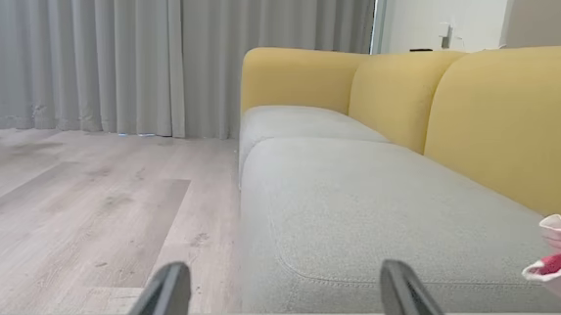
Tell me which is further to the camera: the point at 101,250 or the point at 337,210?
the point at 101,250

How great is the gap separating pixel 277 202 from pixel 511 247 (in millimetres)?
402

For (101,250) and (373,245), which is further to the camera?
(101,250)

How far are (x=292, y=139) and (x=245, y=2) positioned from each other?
2314 mm

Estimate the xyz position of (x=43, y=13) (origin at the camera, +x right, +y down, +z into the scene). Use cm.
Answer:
(-163.3, -98.5, 348.3)

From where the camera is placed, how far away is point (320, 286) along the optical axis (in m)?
0.60

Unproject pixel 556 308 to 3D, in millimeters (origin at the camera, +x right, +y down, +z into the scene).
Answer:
(366, 198, 605)

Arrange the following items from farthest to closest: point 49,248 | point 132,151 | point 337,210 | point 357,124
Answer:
point 132,151
point 357,124
point 49,248
point 337,210

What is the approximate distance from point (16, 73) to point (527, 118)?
346.5 cm

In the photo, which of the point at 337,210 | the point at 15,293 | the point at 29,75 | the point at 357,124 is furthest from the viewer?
the point at 29,75

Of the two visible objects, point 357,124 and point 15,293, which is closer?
point 15,293

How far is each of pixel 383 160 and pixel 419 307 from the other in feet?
3.86

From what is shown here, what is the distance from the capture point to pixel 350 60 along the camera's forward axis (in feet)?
9.36

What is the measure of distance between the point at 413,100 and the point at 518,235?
1100 mm

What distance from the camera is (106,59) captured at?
3555mm

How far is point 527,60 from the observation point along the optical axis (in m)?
1.20

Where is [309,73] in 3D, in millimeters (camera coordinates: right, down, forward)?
(168, -467, 2852)

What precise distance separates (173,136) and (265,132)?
1987 millimetres

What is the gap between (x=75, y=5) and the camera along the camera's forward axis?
3495 mm

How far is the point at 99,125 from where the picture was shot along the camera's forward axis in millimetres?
3618

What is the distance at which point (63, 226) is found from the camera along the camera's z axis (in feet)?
5.36

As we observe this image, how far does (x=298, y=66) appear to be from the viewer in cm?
285.3

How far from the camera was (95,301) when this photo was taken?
1138mm
